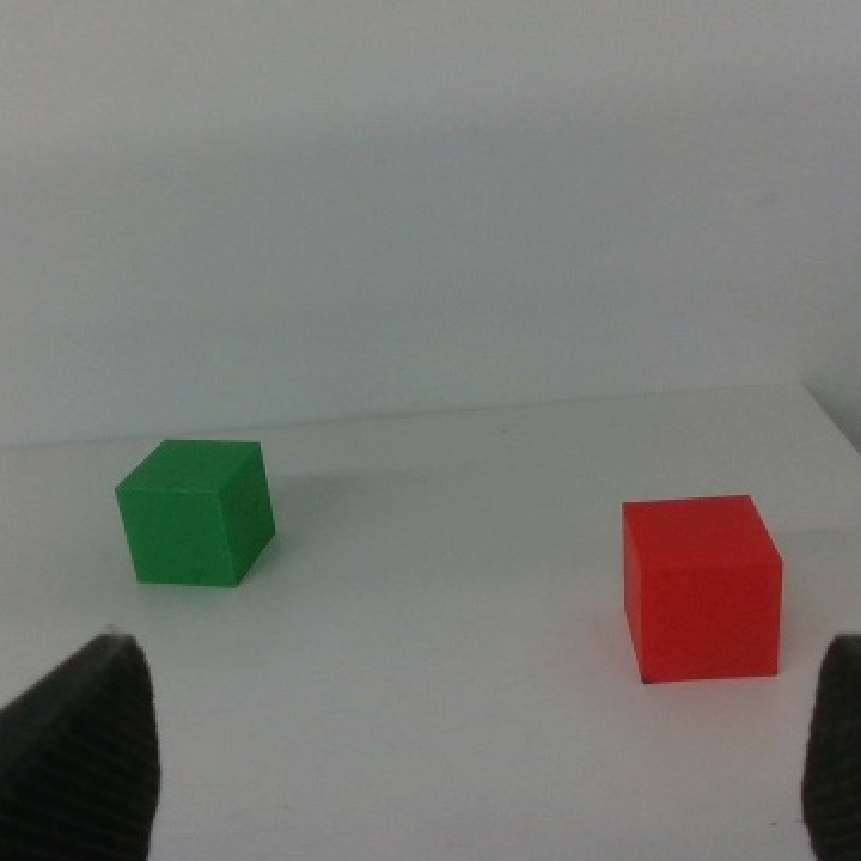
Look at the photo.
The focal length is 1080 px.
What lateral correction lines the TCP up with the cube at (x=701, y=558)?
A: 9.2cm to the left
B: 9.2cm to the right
B
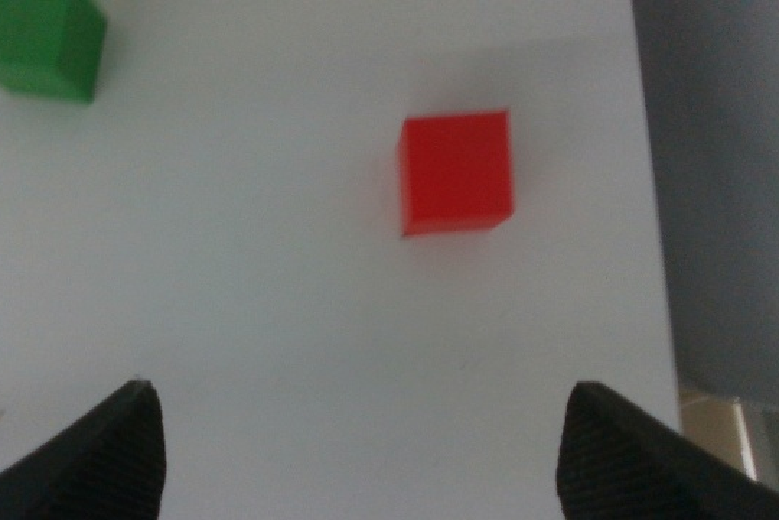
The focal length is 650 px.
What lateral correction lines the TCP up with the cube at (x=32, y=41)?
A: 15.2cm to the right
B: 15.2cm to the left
B
